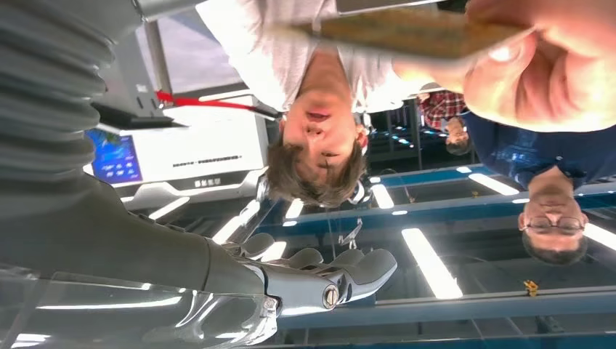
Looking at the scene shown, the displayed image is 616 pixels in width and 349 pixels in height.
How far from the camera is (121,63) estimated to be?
1277 mm

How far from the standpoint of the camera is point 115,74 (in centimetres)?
124.4
